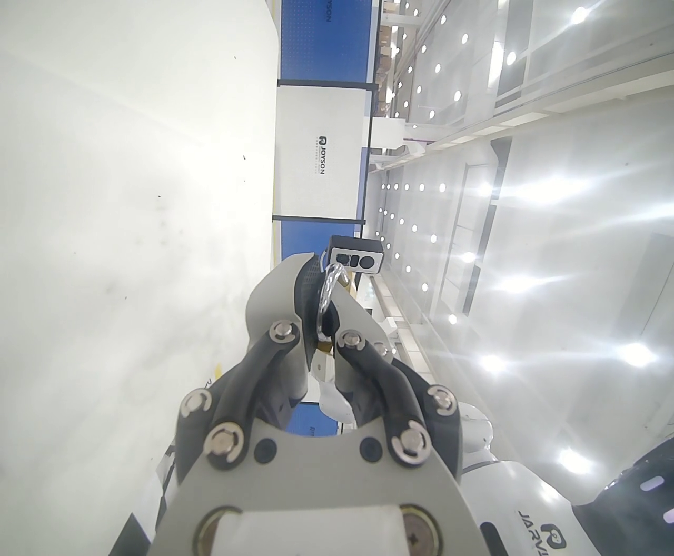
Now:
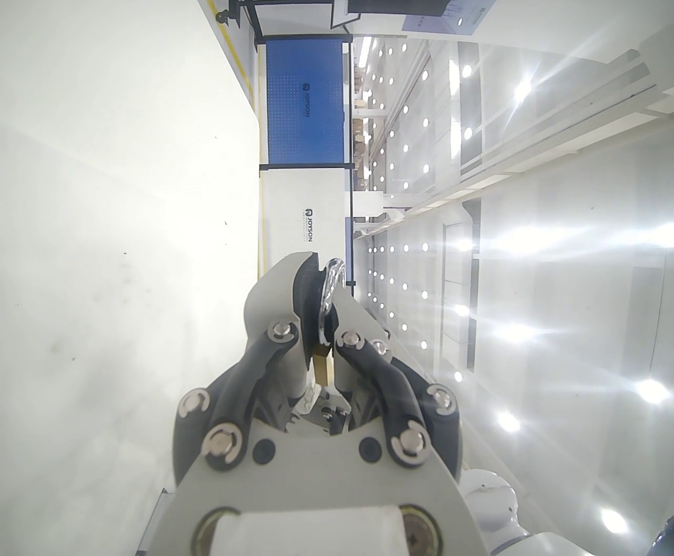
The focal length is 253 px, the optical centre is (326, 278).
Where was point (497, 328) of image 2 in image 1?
[500, 279]
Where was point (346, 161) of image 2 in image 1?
[369, 81]
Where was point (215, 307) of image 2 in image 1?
[236, 245]
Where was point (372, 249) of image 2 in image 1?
[385, 186]
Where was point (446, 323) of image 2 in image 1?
[450, 268]
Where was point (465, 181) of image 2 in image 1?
[498, 116]
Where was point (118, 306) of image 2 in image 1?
[156, 248]
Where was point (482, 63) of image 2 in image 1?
out of view
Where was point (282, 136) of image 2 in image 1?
[297, 44]
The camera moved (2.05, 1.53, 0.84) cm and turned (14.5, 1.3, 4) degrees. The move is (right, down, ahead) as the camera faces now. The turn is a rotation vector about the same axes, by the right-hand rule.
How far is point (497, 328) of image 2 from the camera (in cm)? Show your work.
Match in image 1: (500, 279)
Lens distortion: small
Corrected for the turn = (500, 279) rotated by (-14.5, -1.3, -4) degrees = (498, 332)
Shift in y = 332 - 328 = 4 px, too small to triangulate
Depth by eye: about 423.1 cm
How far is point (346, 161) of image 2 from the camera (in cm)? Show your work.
Match in image 1: (369, 81)
Lens distortion: too large to triangulate
Depth by eye: about 275.2 cm
